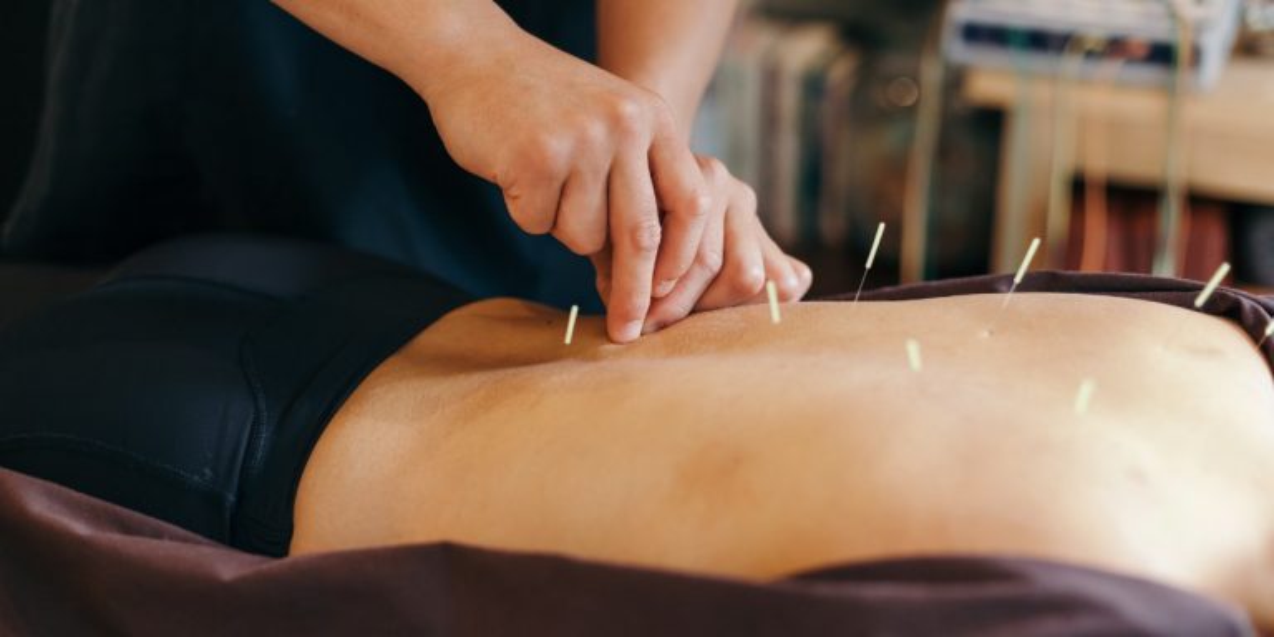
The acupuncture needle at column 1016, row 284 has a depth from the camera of 35.4 inches.
